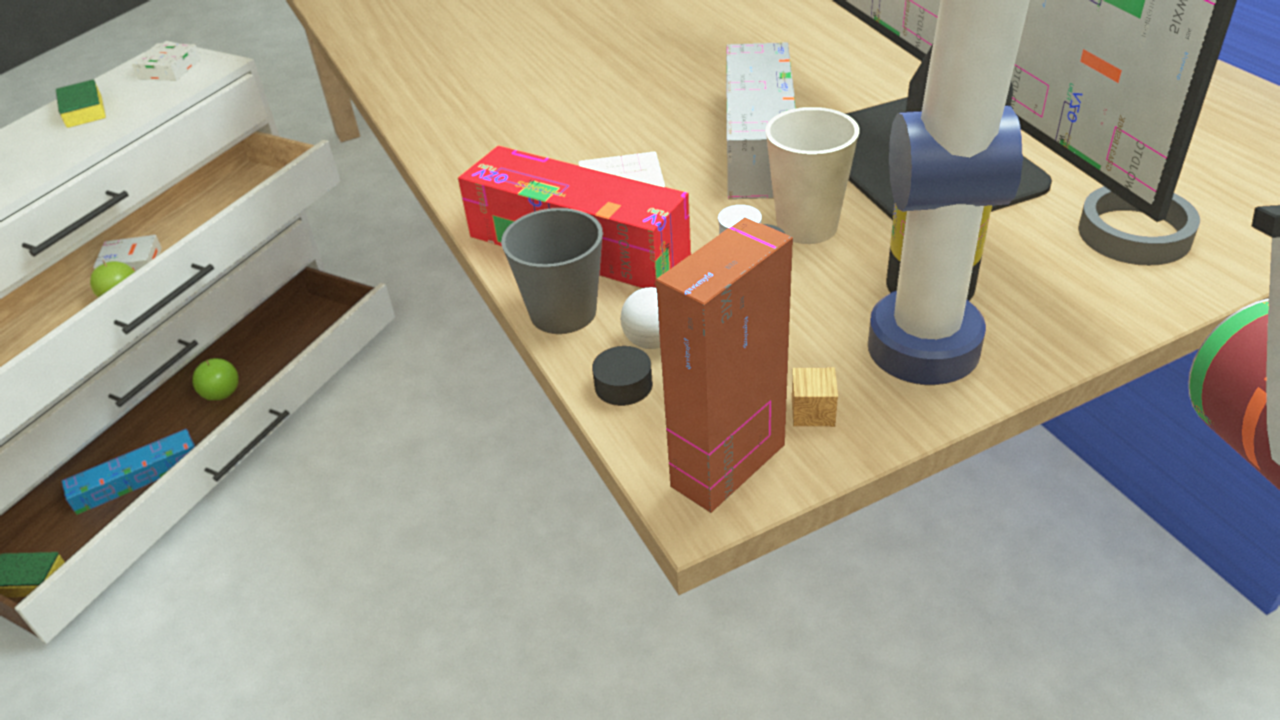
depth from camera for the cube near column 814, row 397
Somewhere near 29.5 inches.
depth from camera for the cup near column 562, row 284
Somewhere near 32.5 inches.
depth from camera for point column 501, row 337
Somewhere near 76.1 inches.
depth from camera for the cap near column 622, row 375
Somewhere near 31.3 inches.
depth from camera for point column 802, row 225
Somewhere near 36.6 inches.
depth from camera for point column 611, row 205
Somewhere near 35.1 inches.
